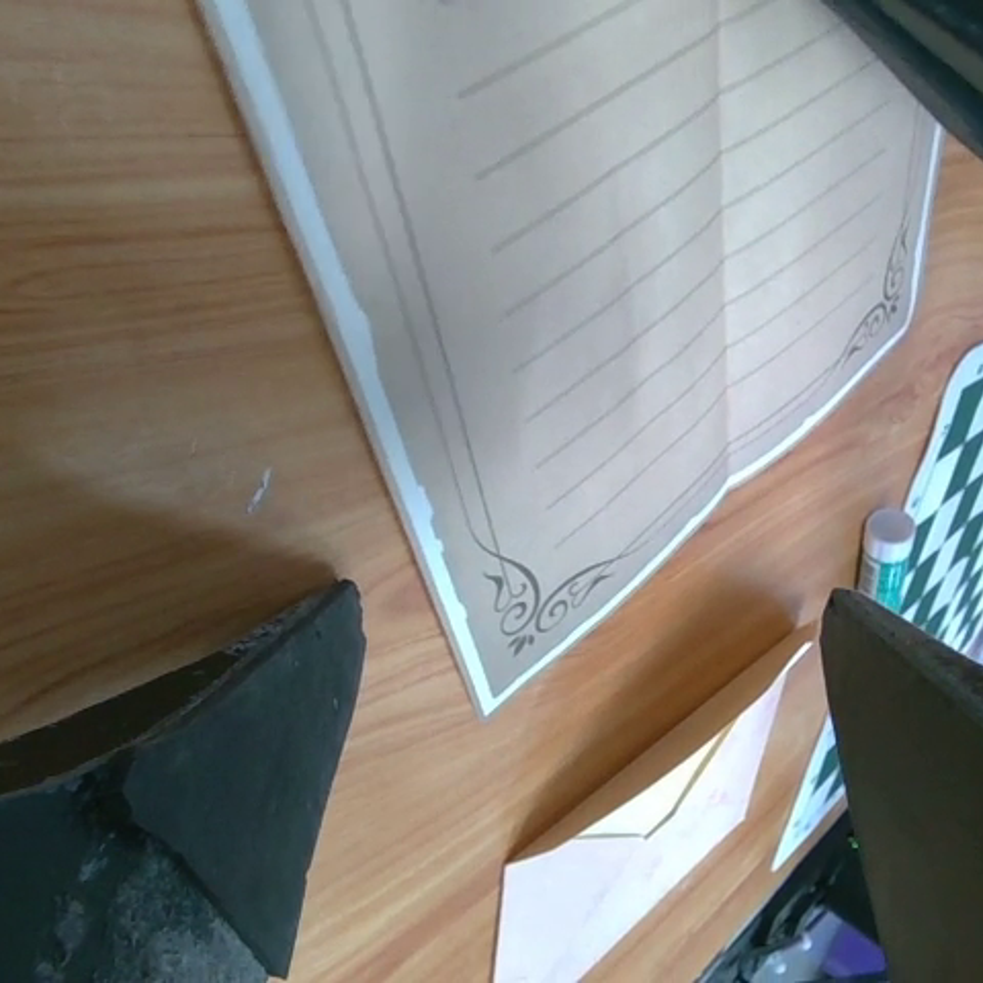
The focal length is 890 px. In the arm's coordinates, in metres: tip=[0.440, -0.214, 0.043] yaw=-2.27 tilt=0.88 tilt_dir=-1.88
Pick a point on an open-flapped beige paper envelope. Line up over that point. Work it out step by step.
Open-flapped beige paper envelope: at (596, 871)
Going straight down, the gripper lands at: (463, 527)
Error right in the picture ≈ 0.051 m
Error up in the picture ≈ -0.173 m
Picture right, in the arm's axes = (cos(yaw), sin(yaw)) = (cos(-2.27), sin(-2.27)) = (-0.644, -0.765)
Picture up, in the arm's axes = (-sin(yaw), cos(yaw)) = (0.765, -0.644)
Move = error right × picture right + error up × picture up = 0.051 × (-0.644, -0.765) + (-0.173) × (0.765, -0.644) = (-0.165, 0.072) m
New position = tip + move = (0.440, -0.214) + (-0.165, 0.072) = (0.275, -0.142) m
Distance to move = √((-0.165)² + 0.072²) = 0.180 m
Lined up before the move (within 0.02 m)? 0.180 ≥ 0.02, so no
